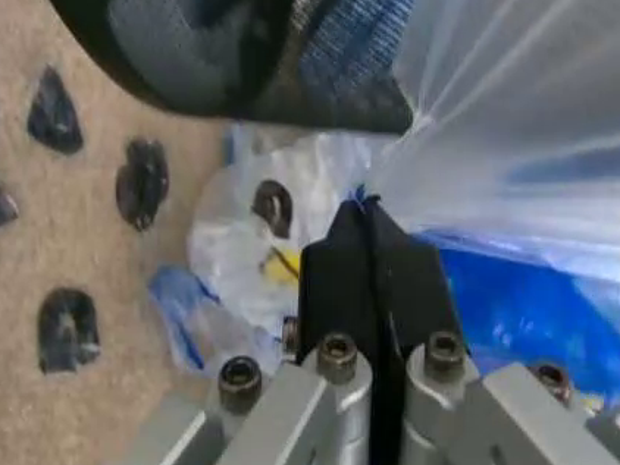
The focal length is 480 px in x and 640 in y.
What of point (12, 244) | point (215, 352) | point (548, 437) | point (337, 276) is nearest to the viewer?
point (548, 437)

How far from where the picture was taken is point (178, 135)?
561mm

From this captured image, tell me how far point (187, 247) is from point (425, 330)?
18.96 inches

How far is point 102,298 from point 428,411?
427 millimetres

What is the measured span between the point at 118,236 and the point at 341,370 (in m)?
0.435

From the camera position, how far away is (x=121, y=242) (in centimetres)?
47.5

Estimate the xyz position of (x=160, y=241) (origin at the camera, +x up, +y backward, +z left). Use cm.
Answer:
(-0.7, -51.9, 16.2)

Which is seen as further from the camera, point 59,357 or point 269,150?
point 269,150

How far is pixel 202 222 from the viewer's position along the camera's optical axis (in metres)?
0.530

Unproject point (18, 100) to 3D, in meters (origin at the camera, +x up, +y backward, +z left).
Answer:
(0.084, -0.405, 0.248)

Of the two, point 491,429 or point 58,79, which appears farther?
point 58,79

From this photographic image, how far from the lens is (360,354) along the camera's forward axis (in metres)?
0.093

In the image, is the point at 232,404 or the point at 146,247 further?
the point at 146,247

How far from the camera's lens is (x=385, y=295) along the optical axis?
103 millimetres

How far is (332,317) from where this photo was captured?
10.2 centimetres

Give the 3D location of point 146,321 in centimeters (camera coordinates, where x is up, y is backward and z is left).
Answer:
(-6.9, -49.0, 16.8)

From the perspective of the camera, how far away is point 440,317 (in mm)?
99

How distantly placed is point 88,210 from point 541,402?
451 millimetres

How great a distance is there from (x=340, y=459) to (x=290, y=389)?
0.019m

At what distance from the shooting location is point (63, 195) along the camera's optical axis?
16.92 inches

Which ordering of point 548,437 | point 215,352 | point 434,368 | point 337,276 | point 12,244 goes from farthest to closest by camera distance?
1. point 215,352
2. point 12,244
3. point 337,276
4. point 434,368
5. point 548,437

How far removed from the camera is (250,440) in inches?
2.67

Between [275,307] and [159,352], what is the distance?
128 mm
